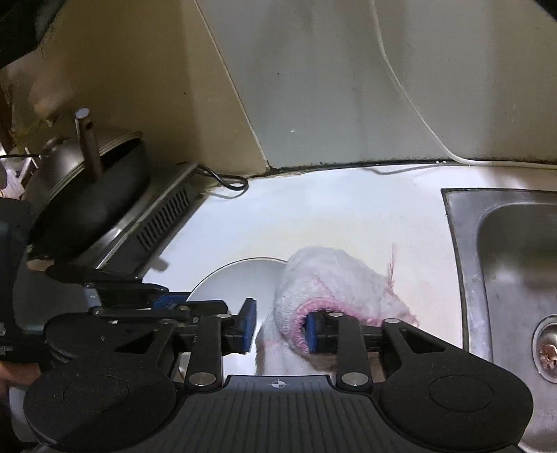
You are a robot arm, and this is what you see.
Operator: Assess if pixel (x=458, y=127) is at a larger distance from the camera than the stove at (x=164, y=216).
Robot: No
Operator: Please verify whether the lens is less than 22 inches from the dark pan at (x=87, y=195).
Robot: Yes
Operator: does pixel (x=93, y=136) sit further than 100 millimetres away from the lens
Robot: Yes
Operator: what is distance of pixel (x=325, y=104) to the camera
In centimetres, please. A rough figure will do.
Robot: 37 centimetres
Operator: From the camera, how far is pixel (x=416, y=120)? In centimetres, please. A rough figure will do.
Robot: 33 centimetres
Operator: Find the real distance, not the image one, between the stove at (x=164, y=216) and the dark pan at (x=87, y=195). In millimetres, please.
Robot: 156 millimetres
